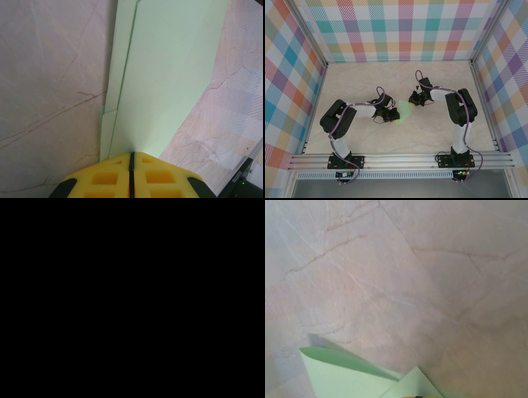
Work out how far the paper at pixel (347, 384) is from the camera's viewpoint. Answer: 12.3 cm.
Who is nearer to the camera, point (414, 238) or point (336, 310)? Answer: Point (414, 238).
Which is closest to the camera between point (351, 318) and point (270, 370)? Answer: Point (351, 318).
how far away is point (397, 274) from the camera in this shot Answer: 8.3 cm.
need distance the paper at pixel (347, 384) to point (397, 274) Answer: 6.5 cm.
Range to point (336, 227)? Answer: 9.6 cm.
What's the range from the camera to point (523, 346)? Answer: 6.2 cm.
